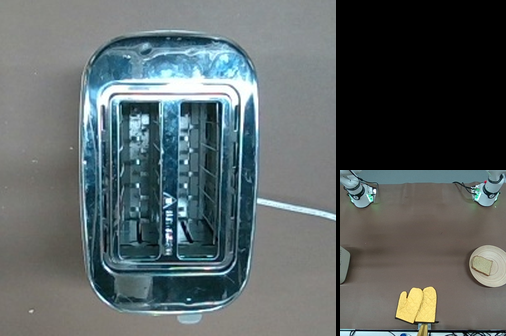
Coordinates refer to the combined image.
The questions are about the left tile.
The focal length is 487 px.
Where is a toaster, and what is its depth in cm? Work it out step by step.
Pixel: (168, 190)
Edge pixels: (168, 32), (168, 312)
Apparent size = 312 − 32 = 280 px
Physical size ≈ 24.4 cm
Depth = focal length × physical size / apparent size = 487 × 24.4 / 280 = 42.4 cm
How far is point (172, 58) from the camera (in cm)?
39.8
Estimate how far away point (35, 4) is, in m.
0.556
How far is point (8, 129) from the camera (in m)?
0.583
